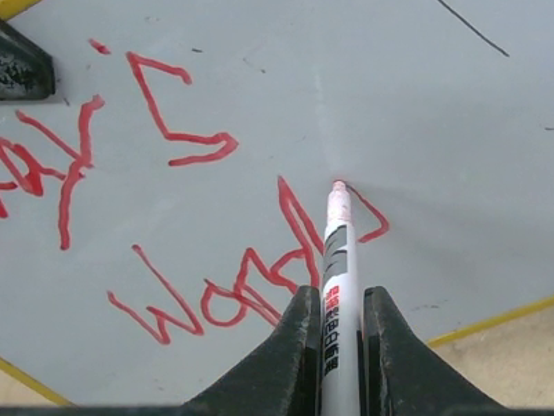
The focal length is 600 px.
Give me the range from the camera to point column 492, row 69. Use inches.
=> 7.3
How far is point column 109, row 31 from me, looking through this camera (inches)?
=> 7.1
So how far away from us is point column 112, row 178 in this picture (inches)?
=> 8.4
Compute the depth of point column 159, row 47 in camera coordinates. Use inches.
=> 7.3
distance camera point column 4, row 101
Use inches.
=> 7.7
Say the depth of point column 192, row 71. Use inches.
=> 7.4
